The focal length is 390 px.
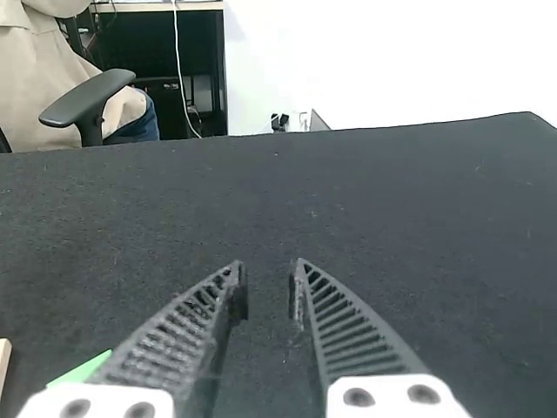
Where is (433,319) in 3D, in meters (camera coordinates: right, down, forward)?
(0.101, 0.073, 0.251)

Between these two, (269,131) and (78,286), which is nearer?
(78,286)

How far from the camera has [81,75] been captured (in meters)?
0.745

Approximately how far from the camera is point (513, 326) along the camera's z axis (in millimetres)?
248

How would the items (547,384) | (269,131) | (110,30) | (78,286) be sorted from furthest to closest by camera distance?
(269,131) > (110,30) > (78,286) > (547,384)

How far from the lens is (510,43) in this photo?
64.7cm

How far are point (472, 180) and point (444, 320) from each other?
17.5 centimetres

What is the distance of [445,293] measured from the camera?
0.267 metres

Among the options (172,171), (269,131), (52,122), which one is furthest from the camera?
(269,131)

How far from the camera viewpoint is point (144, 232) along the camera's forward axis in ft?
1.023

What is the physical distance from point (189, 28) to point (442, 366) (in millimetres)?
1177

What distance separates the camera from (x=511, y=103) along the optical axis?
662mm

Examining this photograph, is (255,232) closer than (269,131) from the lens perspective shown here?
Yes

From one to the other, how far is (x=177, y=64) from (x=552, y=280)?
1.150 meters

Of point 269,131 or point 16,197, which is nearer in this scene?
point 16,197

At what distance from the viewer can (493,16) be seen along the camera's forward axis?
659 mm

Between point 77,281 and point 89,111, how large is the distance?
1.304ft

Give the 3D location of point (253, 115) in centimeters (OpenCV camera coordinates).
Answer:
(-6.7, -29.5, 132.0)

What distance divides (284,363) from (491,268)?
0.553 feet

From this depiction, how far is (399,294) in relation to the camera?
0.872ft

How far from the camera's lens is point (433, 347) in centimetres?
23.5

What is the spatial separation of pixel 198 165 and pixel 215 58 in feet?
3.175

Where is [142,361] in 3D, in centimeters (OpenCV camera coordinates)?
(-2.9, 3.5, 8.7)
